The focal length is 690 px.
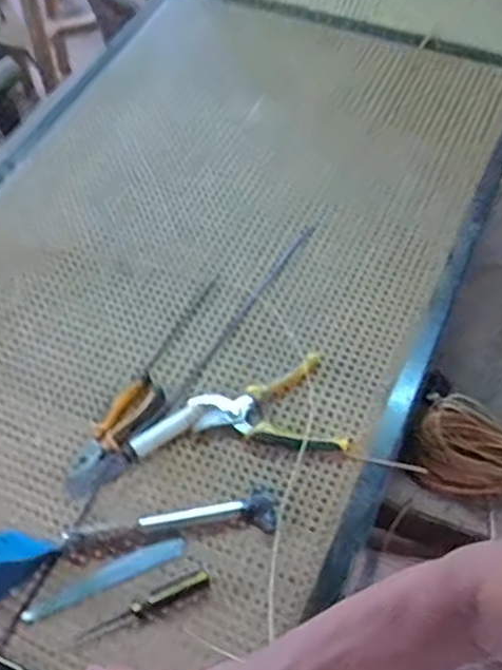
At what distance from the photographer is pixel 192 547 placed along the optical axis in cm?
74.2

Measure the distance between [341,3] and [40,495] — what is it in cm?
143.6

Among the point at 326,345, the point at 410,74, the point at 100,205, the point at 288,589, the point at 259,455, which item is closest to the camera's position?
the point at 288,589

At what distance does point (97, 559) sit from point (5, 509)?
13.2 centimetres

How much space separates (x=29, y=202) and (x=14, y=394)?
1.072 ft

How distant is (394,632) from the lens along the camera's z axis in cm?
46.9

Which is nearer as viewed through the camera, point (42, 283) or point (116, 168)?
point (42, 283)

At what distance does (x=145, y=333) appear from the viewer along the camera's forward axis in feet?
3.027

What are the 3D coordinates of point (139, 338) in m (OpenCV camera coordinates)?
(-0.147, 0.006, 0.918)

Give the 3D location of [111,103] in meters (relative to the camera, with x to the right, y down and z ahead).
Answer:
(-0.234, -0.382, 1.211)

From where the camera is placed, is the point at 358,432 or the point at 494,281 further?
the point at 494,281

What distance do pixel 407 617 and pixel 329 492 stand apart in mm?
313

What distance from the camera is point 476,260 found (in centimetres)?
108.4

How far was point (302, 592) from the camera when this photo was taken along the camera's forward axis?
2.326 feet

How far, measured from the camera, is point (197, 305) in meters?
0.952

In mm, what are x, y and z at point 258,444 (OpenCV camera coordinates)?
(9, 130, 807)

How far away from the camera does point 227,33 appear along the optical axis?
1.346 metres

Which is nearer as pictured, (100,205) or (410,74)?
(100,205)

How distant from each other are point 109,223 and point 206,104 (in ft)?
1.157

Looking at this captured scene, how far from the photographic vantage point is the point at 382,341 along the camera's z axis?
90.0 centimetres

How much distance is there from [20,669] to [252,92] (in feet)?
3.635

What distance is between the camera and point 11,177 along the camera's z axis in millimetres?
1088

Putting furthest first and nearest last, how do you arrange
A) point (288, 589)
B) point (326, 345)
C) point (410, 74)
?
point (410, 74)
point (326, 345)
point (288, 589)
